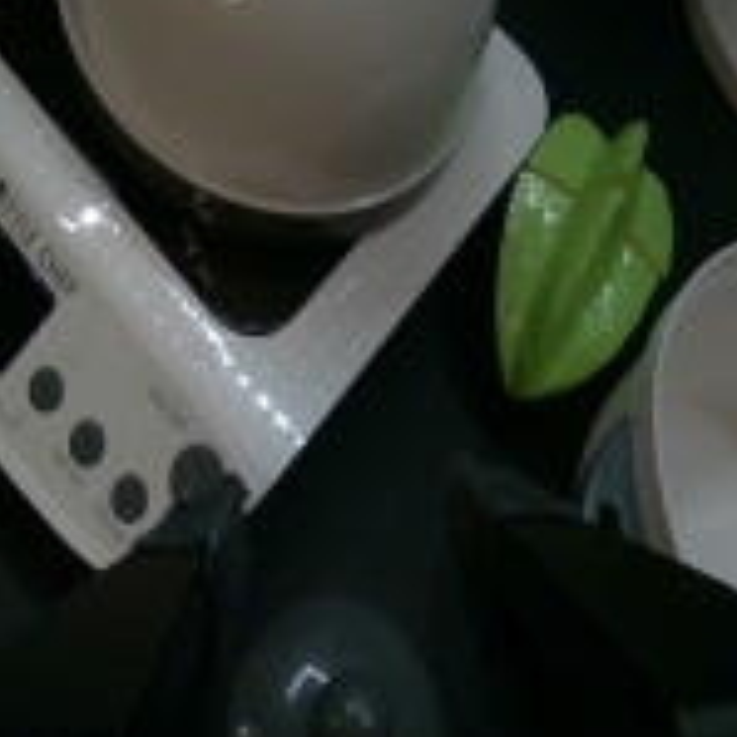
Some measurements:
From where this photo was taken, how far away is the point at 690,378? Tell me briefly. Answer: The depth is 9.6 in.
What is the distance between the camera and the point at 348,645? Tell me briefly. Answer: Close to 7.8 in.
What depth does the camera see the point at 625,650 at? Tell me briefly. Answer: 3.5 in from the camera.
